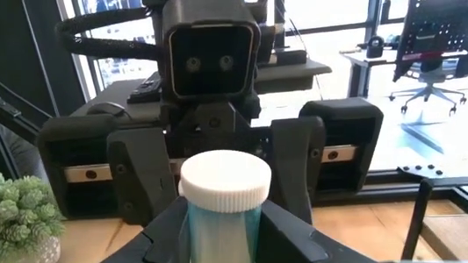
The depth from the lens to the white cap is 9 cm.
